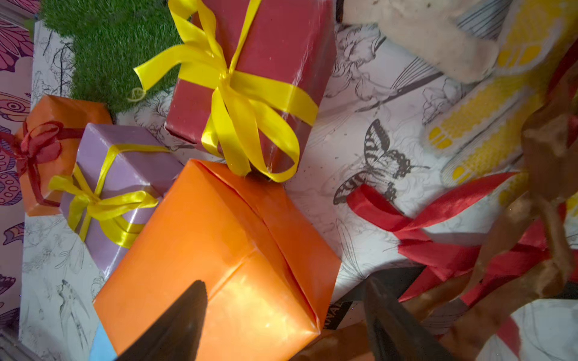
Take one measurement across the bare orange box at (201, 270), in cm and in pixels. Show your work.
True span ~ 14.8 cm
Opposite edges: (142, 230), (308, 343)
Span in pixels = sqrt((308 - 142)**2 + (343 - 230)**2) = 201 px
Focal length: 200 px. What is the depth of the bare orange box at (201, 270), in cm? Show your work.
Depth = focal length * true span / span in pixels = 200 * 14.8 / 201 = 14.7 cm
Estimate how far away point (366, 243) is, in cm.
20.9
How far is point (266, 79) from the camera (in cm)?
16.7
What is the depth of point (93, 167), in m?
0.25
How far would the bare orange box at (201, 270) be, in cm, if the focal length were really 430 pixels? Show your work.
Depth = focal length * true span / span in pixels = 430 * 14.8 / 201 = 31.7 cm
